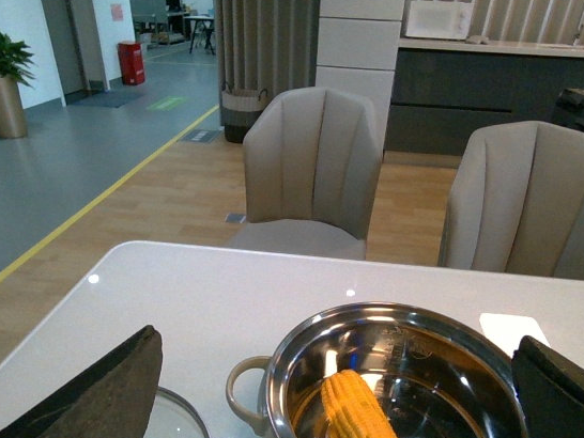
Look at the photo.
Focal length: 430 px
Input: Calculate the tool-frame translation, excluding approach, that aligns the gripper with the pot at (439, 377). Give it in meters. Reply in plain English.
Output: You'd move 0.139 metres right and 0.261 metres down.
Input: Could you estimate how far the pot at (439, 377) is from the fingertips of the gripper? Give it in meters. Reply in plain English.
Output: 0.381 metres away.
